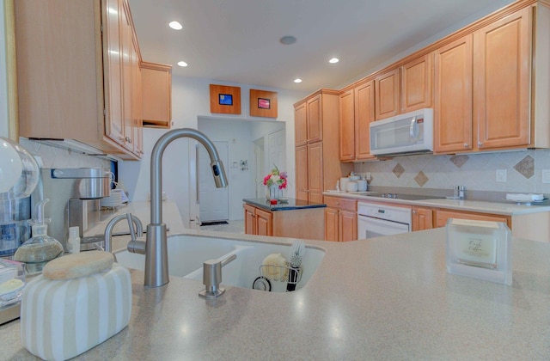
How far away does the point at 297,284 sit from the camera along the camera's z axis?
108 centimetres

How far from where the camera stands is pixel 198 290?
68 centimetres

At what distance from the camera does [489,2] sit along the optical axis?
2461 millimetres

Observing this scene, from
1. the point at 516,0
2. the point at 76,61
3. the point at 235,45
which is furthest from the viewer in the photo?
the point at 235,45

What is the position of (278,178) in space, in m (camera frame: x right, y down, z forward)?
(0.04, -0.03, 3.09)

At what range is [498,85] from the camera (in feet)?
7.16

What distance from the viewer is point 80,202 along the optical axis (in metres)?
1.09

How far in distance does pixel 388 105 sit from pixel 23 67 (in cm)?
339

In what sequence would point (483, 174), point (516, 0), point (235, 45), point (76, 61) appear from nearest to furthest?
point (76, 61)
point (516, 0)
point (483, 174)
point (235, 45)

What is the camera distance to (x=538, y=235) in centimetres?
194

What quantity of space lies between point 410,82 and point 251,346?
3.35 metres

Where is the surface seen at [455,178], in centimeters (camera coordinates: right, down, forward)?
(196, -2, 286)

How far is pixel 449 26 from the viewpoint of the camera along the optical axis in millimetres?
2883

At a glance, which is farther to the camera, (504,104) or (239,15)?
(239,15)

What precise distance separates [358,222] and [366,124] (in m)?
1.40

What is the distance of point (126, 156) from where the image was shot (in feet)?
9.20

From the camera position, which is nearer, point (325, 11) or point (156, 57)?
point (325, 11)

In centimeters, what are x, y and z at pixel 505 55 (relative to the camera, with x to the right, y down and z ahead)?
(188, -102, 213)

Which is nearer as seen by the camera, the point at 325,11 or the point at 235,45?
the point at 325,11

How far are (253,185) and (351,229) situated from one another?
3821mm

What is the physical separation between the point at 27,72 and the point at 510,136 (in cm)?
309

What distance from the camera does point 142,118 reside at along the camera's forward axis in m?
2.76

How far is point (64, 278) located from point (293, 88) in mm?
5009
